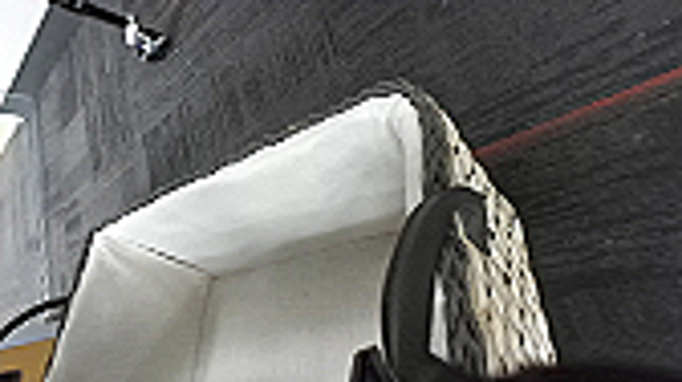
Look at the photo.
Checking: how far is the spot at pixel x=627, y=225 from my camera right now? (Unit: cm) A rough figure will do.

It's about 33 centimetres away.

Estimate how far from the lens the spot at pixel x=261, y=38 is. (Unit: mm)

The camera is 649 millimetres from the spot at pixel x=261, y=38.

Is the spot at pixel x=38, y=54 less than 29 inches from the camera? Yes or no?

No

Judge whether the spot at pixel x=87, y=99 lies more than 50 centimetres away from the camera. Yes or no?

Yes

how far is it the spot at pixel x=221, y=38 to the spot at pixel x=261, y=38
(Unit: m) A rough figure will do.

0.13 metres or so.

